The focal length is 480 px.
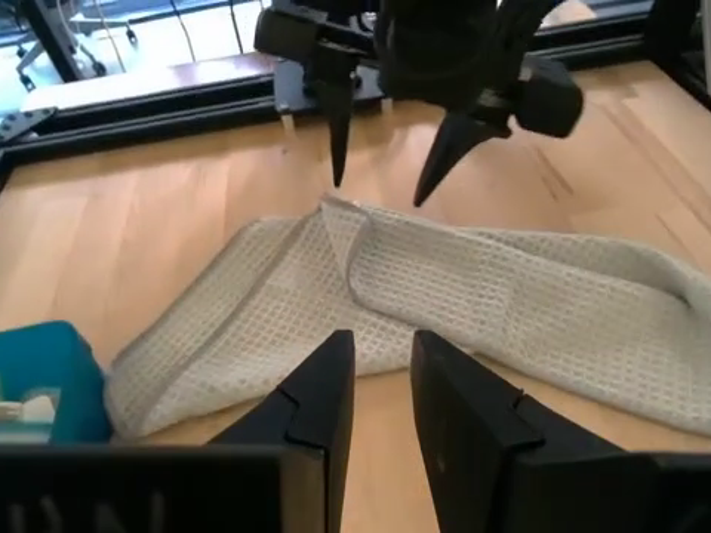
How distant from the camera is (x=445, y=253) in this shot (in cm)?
35.8

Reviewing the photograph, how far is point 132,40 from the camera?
2638mm

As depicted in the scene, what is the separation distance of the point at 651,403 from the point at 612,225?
150 mm

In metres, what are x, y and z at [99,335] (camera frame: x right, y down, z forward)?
(-0.193, 0.052, 0.355)

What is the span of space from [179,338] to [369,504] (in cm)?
17.8

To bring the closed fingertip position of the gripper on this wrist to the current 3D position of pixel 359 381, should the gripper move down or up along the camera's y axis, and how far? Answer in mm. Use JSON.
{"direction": "down", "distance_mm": 55}

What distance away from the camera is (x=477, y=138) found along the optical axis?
28.6cm

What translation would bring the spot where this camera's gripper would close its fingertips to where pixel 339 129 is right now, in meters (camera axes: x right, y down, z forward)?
(-0.017, -0.103, 0.180)

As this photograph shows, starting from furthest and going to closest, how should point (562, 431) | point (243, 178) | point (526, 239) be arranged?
point (243, 178)
point (526, 239)
point (562, 431)

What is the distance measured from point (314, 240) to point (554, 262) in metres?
0.179

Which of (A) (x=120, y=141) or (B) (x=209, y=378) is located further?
(A) (x=120, y=141)

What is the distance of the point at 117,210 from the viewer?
448 mm

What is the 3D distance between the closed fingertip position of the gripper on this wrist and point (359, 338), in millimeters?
218

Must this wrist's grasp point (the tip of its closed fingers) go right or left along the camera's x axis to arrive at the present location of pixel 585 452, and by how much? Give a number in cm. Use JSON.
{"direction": "right", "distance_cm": 2.1}

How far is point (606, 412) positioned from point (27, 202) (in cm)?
53.5

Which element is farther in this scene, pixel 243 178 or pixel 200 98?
pixel 200 98

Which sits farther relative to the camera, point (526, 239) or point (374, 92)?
point (374, 92)

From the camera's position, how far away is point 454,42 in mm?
202

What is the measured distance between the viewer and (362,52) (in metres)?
0.260

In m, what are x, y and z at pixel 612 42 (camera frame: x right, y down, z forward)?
(0.283, -0.247, 0.534)

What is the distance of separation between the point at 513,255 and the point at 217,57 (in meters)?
0.470

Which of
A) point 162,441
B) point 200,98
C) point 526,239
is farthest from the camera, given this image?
point 200,98

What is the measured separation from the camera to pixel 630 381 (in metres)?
0.294

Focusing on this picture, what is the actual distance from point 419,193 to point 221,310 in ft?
0.554

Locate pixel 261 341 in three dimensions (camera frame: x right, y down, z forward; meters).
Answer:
(-0.067, 0.053, 0.336)

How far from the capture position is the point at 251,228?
1.266 feet

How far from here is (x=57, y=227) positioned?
0.440m
